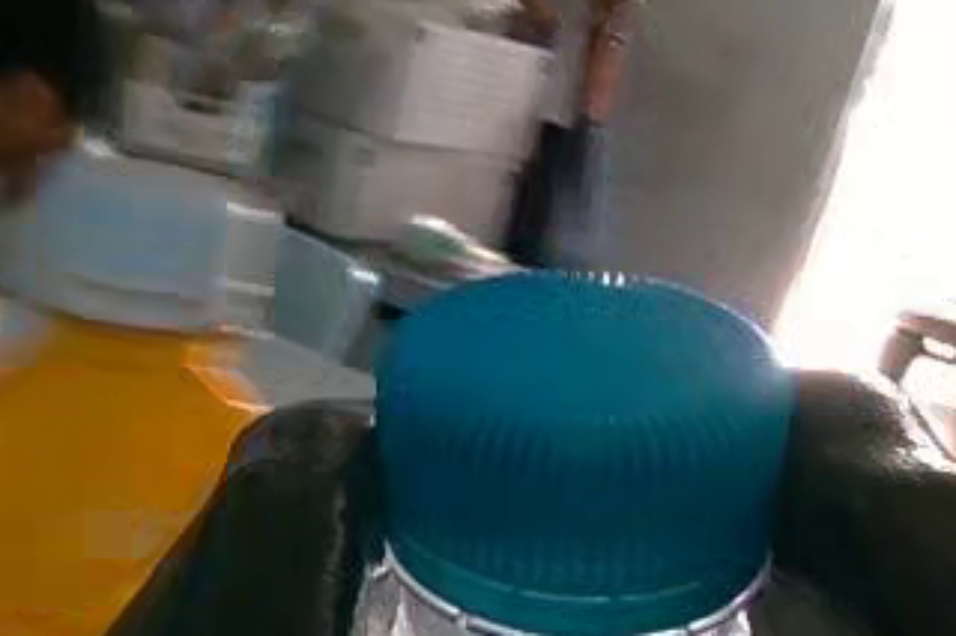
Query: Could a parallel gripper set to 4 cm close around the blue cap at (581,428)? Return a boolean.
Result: true
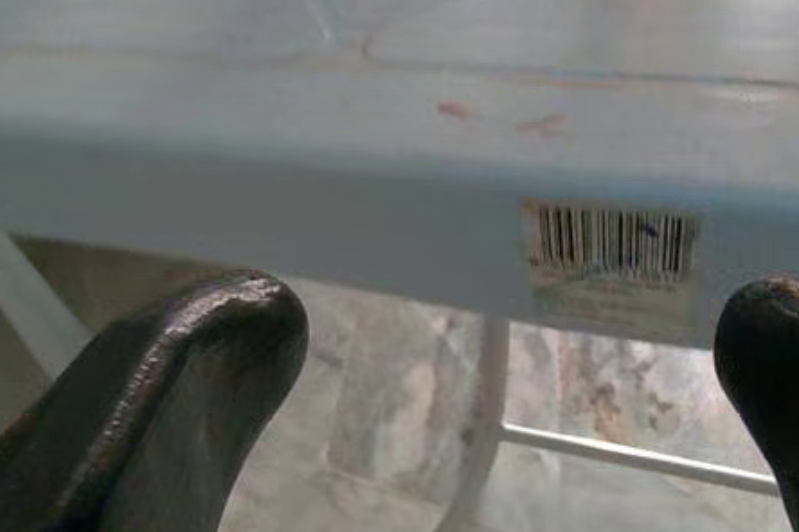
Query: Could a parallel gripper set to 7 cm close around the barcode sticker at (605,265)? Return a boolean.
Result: true
